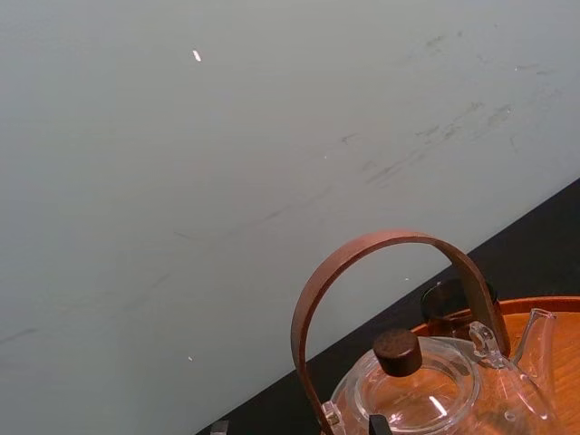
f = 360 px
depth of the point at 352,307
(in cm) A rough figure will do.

43

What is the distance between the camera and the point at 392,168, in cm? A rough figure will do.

42

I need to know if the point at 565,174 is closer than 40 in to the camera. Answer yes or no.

yes

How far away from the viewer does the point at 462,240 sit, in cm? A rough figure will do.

46

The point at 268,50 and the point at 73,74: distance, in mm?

186

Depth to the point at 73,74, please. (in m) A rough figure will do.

0.33

